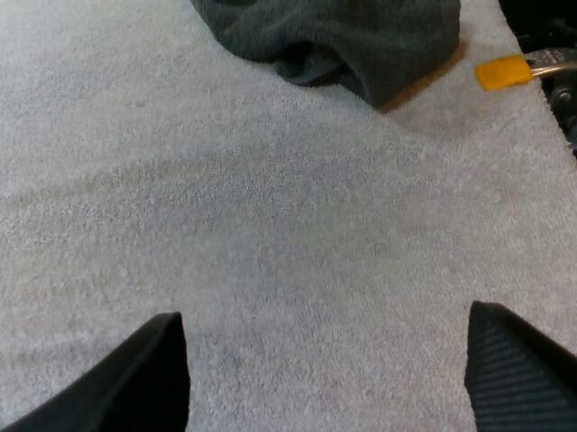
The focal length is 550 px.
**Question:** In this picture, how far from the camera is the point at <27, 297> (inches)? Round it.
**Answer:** around 14 inches

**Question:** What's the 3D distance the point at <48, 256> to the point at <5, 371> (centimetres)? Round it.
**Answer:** around 8 centimetres

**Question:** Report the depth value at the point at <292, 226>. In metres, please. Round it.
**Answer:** around 0.35 metres

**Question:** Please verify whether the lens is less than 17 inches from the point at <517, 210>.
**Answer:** yes

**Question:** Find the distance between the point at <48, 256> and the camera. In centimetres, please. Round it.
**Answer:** around 37 centimetres

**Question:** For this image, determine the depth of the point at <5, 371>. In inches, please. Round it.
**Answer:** around 13 inches

